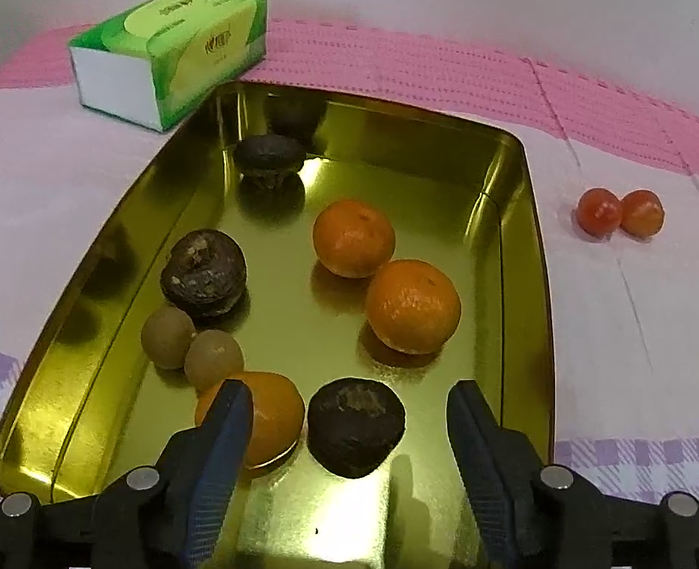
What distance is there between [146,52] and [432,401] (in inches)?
9.97

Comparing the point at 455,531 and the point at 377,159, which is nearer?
the point at 455,531

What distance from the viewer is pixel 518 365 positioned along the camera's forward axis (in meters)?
0.18

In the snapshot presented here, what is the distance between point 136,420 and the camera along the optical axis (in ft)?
0.54

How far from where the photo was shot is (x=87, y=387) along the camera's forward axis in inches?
6.29

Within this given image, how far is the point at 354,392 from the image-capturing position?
0.16m

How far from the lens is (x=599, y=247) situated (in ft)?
0.82

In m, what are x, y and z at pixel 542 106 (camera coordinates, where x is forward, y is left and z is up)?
(0.349, -0.168, 0.154)

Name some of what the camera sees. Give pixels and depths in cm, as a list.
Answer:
- orange [274,414]: 14.7 cm
- green tissue box [171,58]: 24.5 cm
- gold metal tray [531,245]: 18.7 cm

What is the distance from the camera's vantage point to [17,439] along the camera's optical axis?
0.12 metres

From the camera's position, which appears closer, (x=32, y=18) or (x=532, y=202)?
(x=532, y=202)

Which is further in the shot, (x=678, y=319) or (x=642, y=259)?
(x=642, y=259)

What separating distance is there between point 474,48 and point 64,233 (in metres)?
0.40

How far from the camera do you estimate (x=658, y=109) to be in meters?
0.40

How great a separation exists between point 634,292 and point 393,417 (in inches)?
7.01

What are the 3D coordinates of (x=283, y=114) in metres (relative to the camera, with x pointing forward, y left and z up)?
(0.245, 0.038, 0.097)

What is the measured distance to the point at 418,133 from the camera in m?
0.24

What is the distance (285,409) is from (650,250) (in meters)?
0.26
